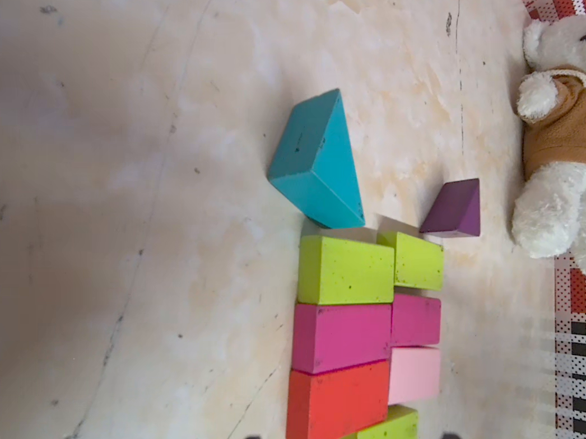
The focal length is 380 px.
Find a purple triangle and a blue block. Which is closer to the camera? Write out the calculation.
Purple triangle: pixel (452, 220), depth ≈ 26.2 cm
Blue block: pixel (311, 171), depth ≈ 14.9 cm
Compare the depths: 14.9 < 26.2
Closer to the camera: blue block
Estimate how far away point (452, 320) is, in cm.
30.6
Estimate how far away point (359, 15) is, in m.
0.223
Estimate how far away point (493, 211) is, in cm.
38.6
